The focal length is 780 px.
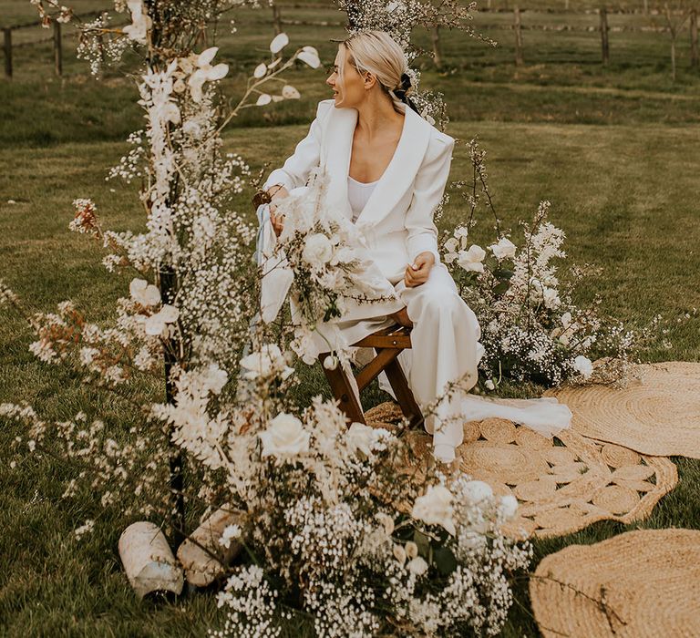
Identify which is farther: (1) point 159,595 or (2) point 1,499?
(2) point 1,499

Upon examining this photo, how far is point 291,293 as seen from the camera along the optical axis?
9.80 feet

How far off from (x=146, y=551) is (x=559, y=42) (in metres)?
25.8

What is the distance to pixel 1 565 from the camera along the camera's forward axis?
2.93 m

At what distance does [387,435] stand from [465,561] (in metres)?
0.52

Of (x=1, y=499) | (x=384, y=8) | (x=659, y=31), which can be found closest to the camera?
(x=1, y=499)

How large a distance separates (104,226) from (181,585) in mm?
6091

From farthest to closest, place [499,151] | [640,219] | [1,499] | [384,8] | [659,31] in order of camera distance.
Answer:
[659,31], [499,151], [640,219], [384,8], [1,499]

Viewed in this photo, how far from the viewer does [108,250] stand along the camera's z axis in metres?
7.27

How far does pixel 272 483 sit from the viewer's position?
255cm

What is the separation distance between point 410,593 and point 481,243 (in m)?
5.41

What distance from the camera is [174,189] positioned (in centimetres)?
252

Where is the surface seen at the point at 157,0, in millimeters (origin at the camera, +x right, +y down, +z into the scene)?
(-584, -965, 2375)

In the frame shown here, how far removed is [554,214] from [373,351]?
5.20 meters

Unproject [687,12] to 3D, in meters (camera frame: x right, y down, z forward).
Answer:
(9.00, -8.17, 20.89)

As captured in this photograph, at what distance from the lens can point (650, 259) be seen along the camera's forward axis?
7.25 meters

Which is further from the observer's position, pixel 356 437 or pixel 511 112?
pixel 511 112

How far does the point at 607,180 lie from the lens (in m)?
10.6

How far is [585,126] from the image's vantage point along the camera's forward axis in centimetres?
1492

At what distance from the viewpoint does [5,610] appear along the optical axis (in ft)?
8.86

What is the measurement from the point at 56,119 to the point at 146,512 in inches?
457

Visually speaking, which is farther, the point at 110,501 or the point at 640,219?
the point at 640,219

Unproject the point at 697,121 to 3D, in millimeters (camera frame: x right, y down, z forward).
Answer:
(6856, -3891, 15461)
